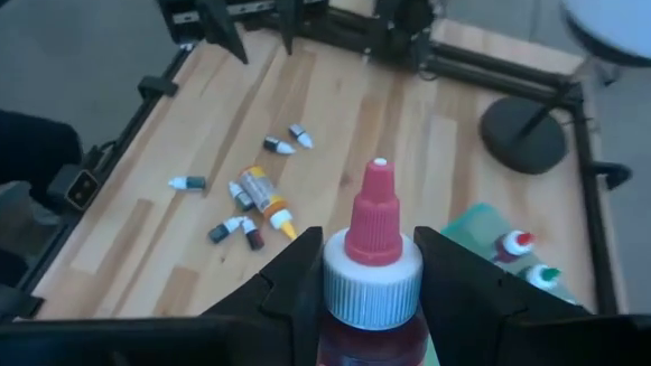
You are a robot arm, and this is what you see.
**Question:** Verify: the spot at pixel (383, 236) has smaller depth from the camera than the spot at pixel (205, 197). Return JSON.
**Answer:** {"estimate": true}

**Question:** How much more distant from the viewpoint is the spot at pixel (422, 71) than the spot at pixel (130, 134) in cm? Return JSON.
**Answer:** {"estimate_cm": 13.9}

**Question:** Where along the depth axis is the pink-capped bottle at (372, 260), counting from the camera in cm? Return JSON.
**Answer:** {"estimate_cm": 8.8}

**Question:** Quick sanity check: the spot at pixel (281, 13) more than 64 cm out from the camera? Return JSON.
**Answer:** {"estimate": false}

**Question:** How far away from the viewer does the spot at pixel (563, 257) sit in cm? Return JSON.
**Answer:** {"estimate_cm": 54.2}

